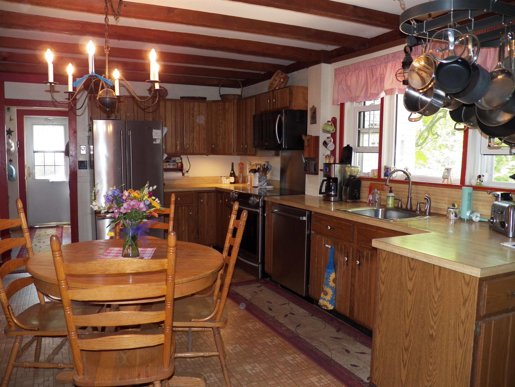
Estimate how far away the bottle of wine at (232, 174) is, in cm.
606.1
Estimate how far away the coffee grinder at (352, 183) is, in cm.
409.7
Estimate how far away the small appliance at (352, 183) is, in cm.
409.7
